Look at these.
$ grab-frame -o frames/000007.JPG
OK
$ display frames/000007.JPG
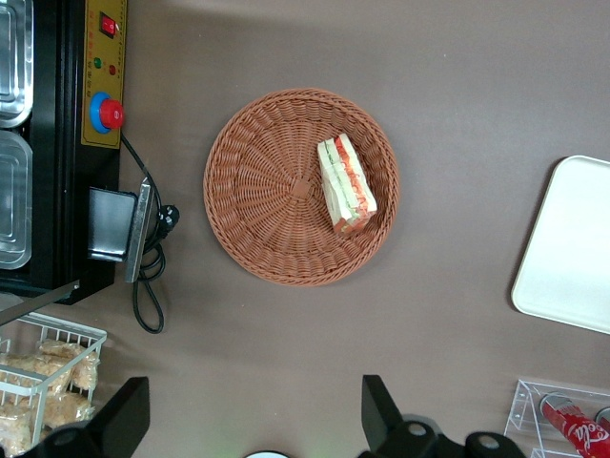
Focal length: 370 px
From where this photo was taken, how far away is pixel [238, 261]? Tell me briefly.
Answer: Pixel [238, 261] has a depth from the camera of 0.571 metres.
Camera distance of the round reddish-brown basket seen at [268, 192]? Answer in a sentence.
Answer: Seen from the camera, the round reddish-brown basket seen at [268, 192] lies at a depth of 0.590 metres.
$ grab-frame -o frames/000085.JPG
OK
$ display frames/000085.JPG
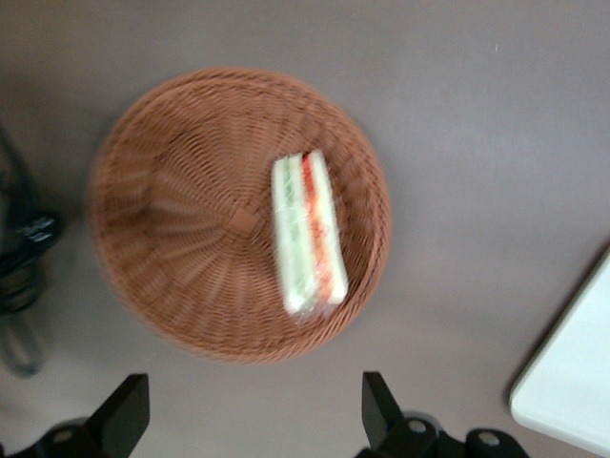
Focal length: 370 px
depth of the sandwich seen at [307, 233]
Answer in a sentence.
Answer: From the lens, the sandwich seen at [307, 233] is about 0.314 metres away.
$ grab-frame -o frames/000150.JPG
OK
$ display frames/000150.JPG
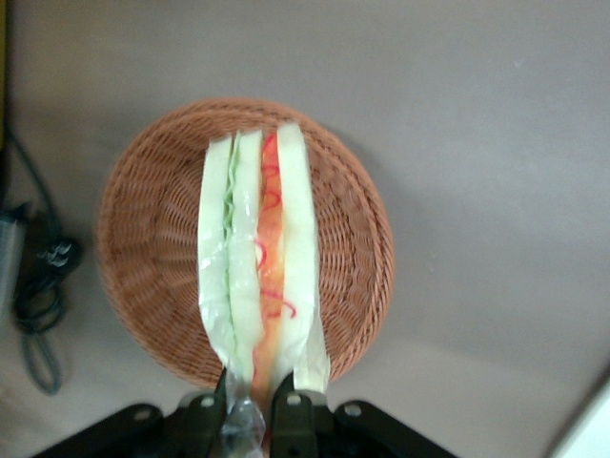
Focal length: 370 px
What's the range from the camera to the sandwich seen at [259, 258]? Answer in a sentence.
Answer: Seen from the camera, the sandwich seen at [259, 258] lies at a depth of 0.133 metres.
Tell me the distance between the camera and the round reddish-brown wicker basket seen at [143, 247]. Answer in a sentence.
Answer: The distance from the camera to the round reddish-brown wicker basket seen at [143, 247] is 0.395 metres.
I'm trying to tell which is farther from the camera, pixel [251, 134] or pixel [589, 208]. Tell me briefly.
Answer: For pixel [251, 134] versus pixel [589, 208], the deeper object is pixel [589, 208].
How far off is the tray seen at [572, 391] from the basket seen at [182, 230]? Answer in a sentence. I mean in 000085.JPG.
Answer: Taking depth into account, the basket seen at [182, 230] and the tray seen at [572, 391] are 0.498 metres apart.
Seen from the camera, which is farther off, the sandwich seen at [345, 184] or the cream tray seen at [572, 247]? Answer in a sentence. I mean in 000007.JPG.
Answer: From the camera's viewpoint, the farther of the sandwich seen at [345, 184] and the cream tray seen at [572, 247] is the cream tray.
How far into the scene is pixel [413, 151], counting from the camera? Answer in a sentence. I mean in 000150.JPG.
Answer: By my estimate, pixel [413, 151] is 0.344 metres from the camera.
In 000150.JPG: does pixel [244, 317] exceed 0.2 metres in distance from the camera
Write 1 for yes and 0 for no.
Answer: 0
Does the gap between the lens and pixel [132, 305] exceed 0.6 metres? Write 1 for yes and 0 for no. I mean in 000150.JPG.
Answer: 0
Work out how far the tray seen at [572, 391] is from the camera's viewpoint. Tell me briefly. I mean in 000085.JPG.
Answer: The depth of the tray seen at [572, 391] is 0.447 metres.
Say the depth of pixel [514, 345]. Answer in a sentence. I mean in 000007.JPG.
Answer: From where the picture was taken, pixel [514, 345] is about 0.625 metres away.
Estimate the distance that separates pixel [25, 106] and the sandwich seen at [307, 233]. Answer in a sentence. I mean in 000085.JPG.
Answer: The estimated distance from the sandwich seen at [307, 233] to pixel [25, 106] is 0.328 metres.
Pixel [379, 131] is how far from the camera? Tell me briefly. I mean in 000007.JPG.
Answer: The depth of pixel [379, 131] is 0.530 metres.
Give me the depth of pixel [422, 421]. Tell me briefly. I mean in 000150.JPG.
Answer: The image puts pixel [422, 421] at a depth of 0.406 metres.
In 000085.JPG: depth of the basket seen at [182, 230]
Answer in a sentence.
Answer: Along the camera's viewing axis, the basket seen at [182, 230] is 0.395 metres out.
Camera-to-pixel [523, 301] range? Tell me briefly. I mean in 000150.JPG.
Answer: The scene depth at pixel [523, 301] is 0.357 metres.
